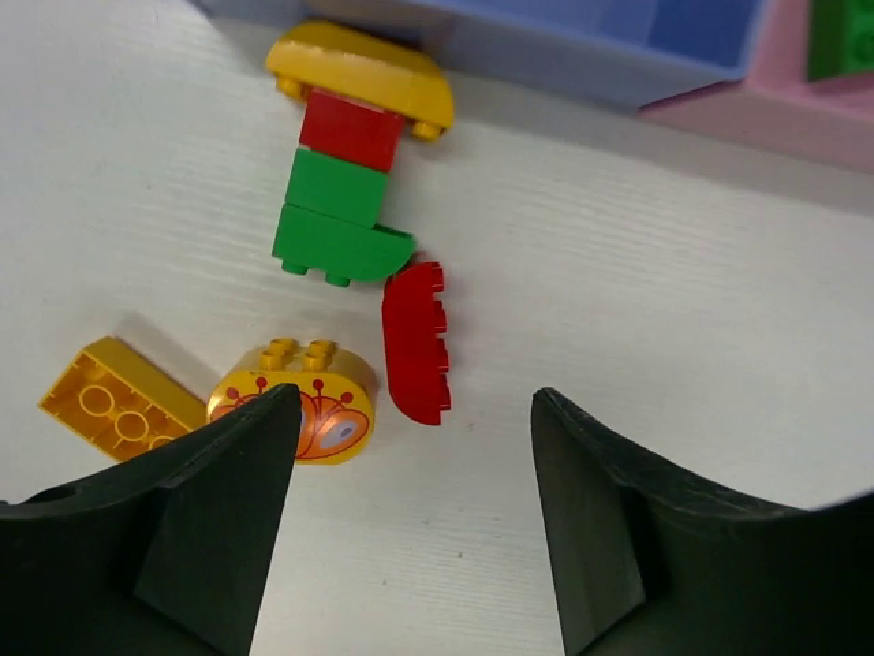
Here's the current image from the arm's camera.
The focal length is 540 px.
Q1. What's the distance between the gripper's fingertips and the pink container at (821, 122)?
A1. 14.8 centimetres

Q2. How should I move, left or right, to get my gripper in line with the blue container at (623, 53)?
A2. right

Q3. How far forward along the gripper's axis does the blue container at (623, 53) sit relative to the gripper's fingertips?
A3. 6.7 centimetres

